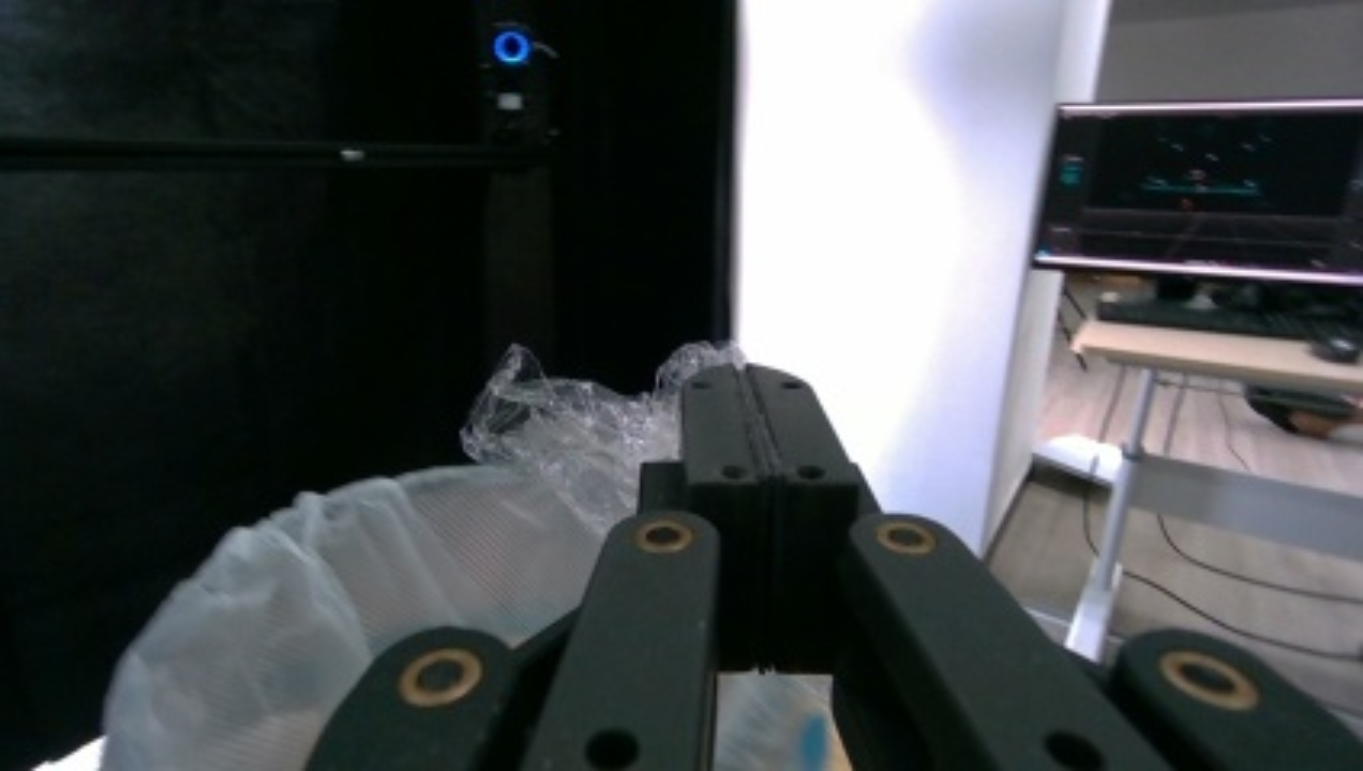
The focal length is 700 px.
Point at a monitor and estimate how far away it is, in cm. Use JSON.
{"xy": [1203, 191], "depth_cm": 138.9}
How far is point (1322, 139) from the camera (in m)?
1.261
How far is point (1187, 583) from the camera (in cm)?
175.7
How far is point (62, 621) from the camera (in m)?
1.048
